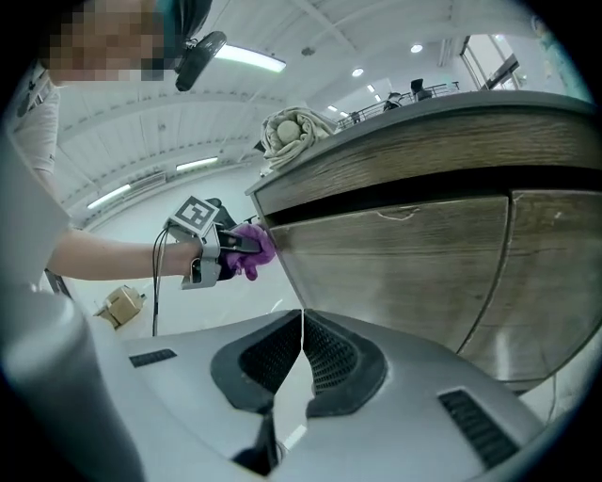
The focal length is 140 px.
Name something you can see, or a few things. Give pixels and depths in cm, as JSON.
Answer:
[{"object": "cabinet doors", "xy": [415, 254], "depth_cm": 14.2}]

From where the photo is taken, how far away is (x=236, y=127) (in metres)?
2.777

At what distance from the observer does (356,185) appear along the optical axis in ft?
0.495

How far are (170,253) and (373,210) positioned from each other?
0.315 meters

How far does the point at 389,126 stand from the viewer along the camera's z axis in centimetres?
10.0

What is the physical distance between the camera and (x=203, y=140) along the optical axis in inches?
103.16

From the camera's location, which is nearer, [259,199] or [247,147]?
[259,199]

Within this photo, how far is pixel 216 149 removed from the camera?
3004 millimetres

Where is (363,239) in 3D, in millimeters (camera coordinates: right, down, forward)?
(83, 0, 179)

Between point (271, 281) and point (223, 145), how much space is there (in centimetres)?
377.2

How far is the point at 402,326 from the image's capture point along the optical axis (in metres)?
0.198

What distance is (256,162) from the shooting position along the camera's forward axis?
502.1 cm

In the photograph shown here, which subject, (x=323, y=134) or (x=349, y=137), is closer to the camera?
(x=349, y=137)

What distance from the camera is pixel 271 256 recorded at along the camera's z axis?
12.71 inches

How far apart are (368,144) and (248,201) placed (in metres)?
5.367

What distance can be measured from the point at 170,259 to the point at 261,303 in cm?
106.9

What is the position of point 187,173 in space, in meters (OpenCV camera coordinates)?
(-3.402, -1.979, 3.355)

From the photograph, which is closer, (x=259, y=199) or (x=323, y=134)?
(x=323, y=134)
